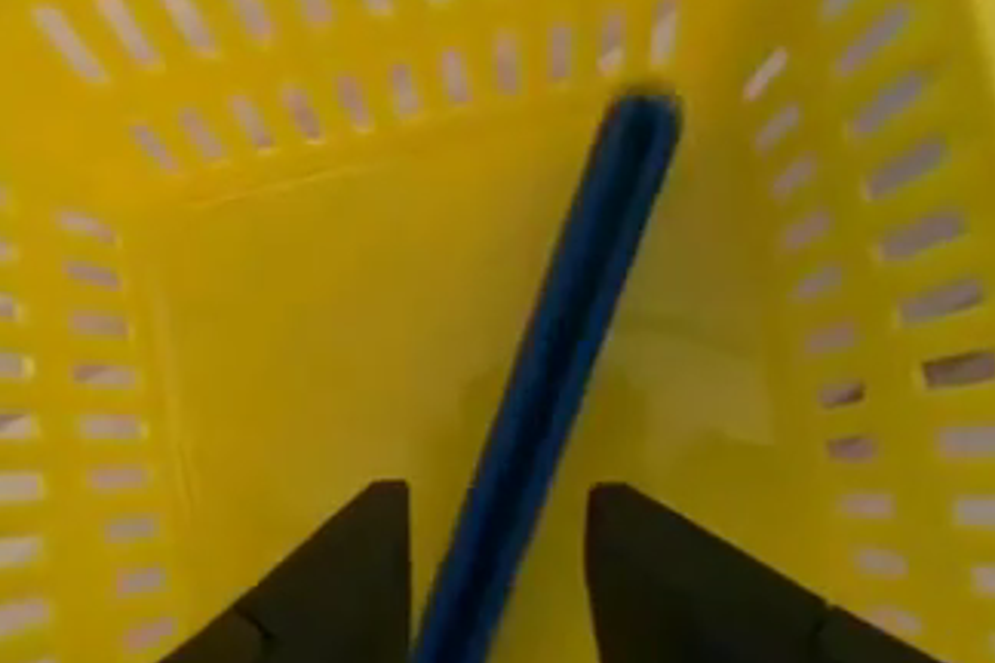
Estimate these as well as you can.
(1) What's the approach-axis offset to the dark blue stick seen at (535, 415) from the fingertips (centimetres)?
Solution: 2.3 cm
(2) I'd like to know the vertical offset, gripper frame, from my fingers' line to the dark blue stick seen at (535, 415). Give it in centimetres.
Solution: 0.4 cm up
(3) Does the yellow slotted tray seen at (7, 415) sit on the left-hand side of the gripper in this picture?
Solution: yes
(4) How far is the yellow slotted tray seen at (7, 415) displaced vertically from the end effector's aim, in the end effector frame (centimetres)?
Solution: 0.9 cm up
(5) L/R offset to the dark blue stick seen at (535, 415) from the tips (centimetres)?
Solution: 0.6 cm right
